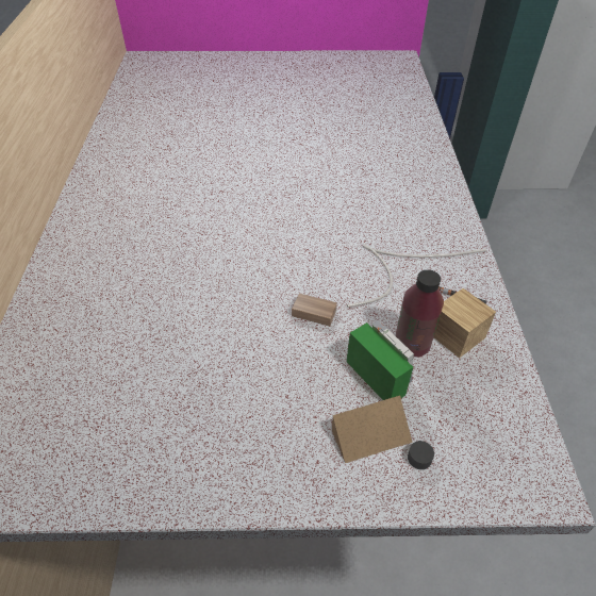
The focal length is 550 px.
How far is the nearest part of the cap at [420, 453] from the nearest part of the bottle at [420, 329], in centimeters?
14.3 cm

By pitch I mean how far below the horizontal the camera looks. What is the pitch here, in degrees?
47°

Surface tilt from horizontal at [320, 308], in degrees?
0°

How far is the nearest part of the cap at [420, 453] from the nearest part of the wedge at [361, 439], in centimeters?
0.8 cm

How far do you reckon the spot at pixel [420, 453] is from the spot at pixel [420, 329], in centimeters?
16.8 cm

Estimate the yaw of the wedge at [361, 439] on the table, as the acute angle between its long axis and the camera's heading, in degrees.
71°

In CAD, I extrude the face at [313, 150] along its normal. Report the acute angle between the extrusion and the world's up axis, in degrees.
0°

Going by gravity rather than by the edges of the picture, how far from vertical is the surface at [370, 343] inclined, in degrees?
89°

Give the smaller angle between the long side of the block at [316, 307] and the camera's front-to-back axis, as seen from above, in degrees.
71°

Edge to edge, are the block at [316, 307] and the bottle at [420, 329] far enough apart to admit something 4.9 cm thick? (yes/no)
Yes

